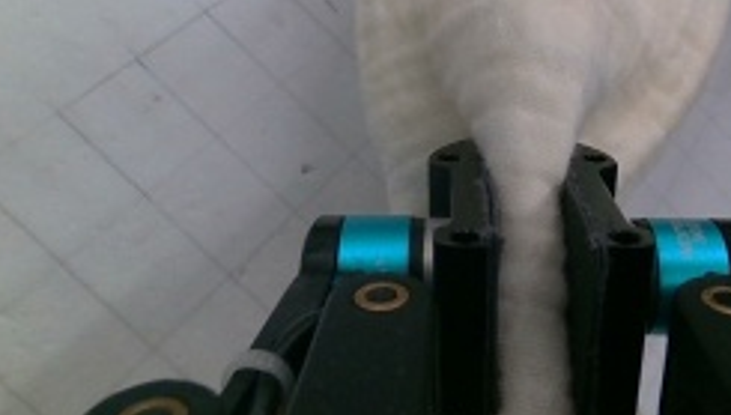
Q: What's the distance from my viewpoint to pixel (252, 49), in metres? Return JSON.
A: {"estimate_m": 0.156}
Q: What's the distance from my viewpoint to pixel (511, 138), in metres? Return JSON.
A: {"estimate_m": 0.090}
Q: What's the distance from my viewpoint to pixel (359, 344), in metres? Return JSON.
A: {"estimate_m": 0.063}
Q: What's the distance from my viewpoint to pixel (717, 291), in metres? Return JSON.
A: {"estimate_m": 0.065}
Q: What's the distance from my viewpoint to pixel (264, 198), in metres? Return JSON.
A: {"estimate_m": 0.147}
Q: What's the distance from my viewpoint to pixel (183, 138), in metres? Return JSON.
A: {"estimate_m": 0.145}
